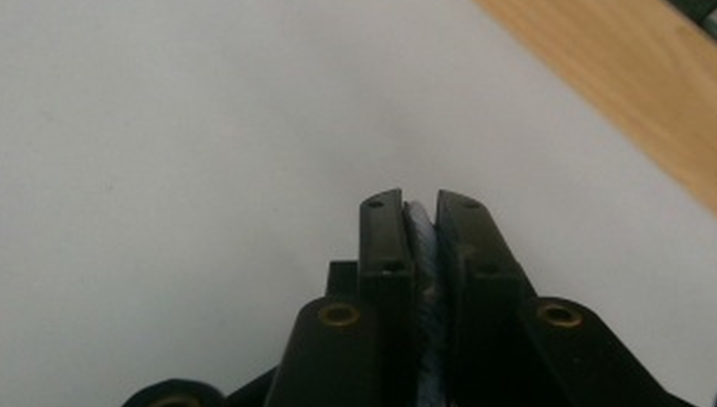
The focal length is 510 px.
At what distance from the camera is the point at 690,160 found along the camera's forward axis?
21.2 cm

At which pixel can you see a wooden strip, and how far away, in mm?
[694,104], 223 mm

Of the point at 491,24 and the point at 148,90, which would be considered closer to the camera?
the point at 148,90

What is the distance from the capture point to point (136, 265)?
153mm

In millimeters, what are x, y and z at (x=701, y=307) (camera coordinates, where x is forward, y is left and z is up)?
(167, -115, -35)

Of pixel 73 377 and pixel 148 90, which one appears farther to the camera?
pixel 148 90

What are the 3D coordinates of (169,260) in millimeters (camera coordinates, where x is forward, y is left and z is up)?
(155, 57, -17)

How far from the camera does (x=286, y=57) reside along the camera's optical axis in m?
0.186

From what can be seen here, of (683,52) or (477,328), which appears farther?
(683,52)

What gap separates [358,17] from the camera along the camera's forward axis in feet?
0.642

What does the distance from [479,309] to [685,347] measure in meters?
0.124

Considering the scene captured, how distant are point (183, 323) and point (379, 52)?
11.7 centimetres

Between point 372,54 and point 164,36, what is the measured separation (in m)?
0.075

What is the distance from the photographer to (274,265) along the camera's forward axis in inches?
6.21

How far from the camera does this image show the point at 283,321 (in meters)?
0.152

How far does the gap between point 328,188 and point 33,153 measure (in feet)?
0.308

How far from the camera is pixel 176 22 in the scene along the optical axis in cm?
18.6

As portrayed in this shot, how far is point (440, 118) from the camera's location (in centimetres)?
18.4
